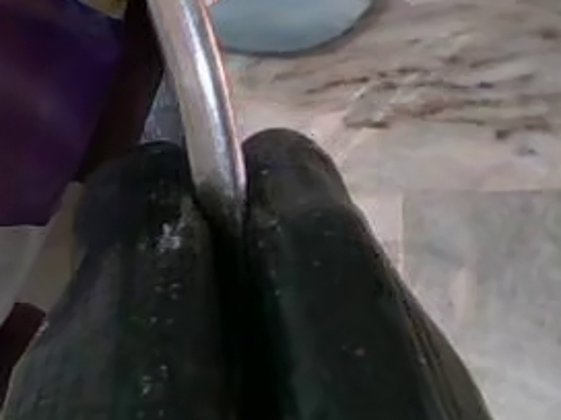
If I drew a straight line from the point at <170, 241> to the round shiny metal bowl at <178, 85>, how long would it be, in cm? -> 2.3cm.
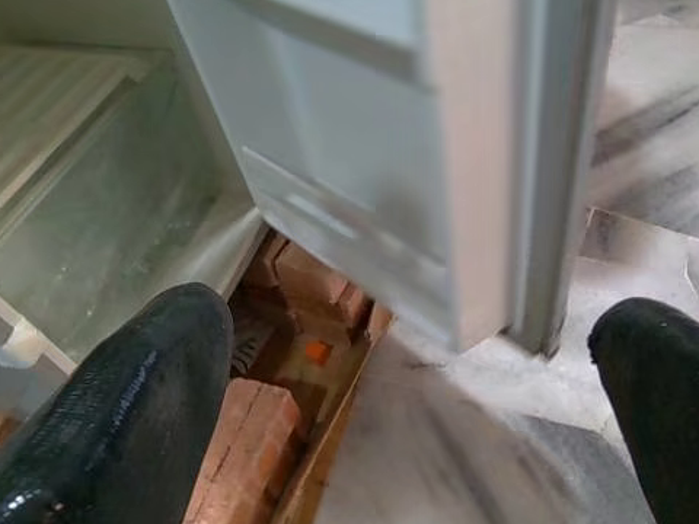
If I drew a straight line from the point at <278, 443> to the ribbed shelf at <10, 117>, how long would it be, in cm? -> 53.8cm.
